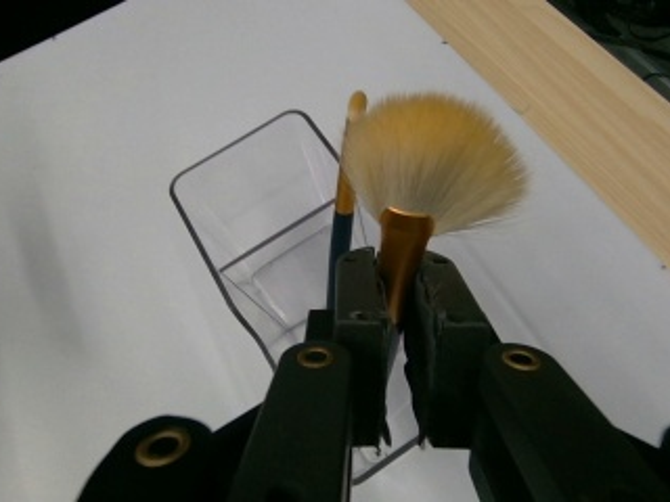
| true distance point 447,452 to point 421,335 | 6 in |
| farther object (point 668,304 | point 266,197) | point 266,197 |
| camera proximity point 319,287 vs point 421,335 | point 421,335 |
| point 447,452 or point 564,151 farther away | point 564,151 |
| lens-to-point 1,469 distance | 10 in |
